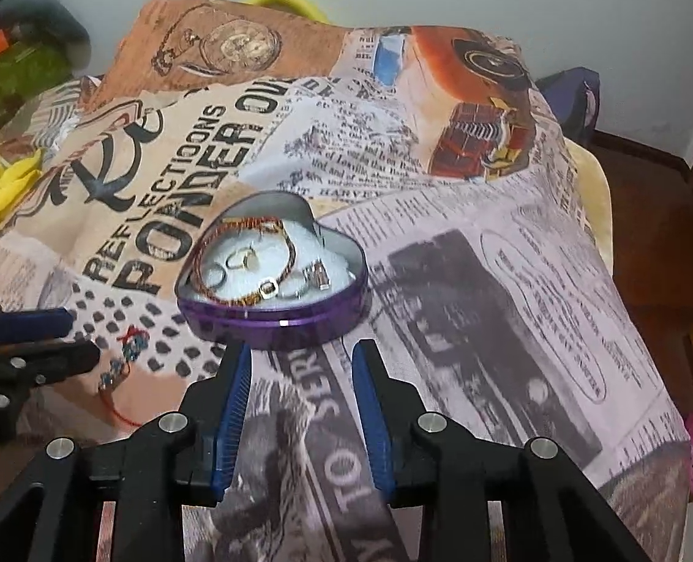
Input: please estimate depth for the spot at (367, 173)
Output: Around 309 mm
Input: What's the distance between the spot at (152, 314) and the spot at (367, 173)?
Output: Around 203 mm
Input: Estimate the camera's range to the spot at (354, 315).
Output: Around 201 mm
Input: Is the spot at (479, 131) more than 200 mm from where the picture was taken? (Y/N)
Output: Y
Input: Guess how far the spot at (152, 314) is from the lens.
Output: Around 210 mm
Input: Estimate depth: the spot at (445, 322).
Output: Around 204 mm
Input: Guess how far the spot at (224, 390) is from the lens.
Output: Around 91 mm
